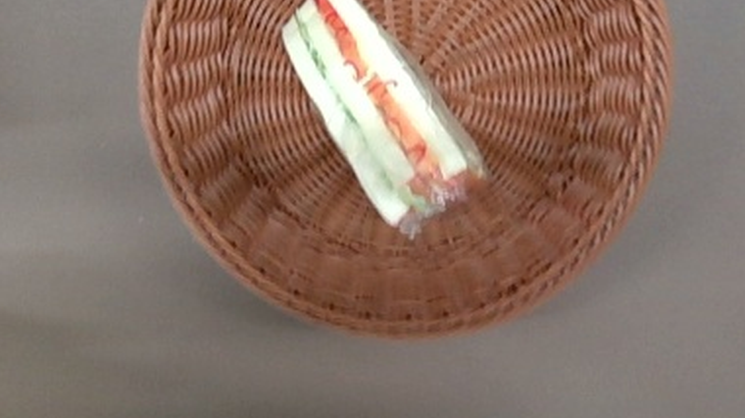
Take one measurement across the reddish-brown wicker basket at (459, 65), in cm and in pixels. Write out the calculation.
Real size ≈ 28.7 cm
Edges: (142, 65), (669, 65)
Size in pixels = 669 - 142 = 527 px
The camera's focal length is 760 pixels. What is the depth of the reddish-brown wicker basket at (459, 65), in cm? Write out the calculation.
Distance from the camera = focal length · real size / size in pixels = 760 · 28.7 / 527 = 41.4 cm
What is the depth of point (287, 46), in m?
0.424
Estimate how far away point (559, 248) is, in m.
0.458
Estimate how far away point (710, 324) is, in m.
0.527
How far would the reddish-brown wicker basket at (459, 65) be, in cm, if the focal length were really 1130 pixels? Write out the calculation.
Distance from the camera = focal length · real size / size in pixels = 1130 · 28.7 / 527 = 61.5 cm
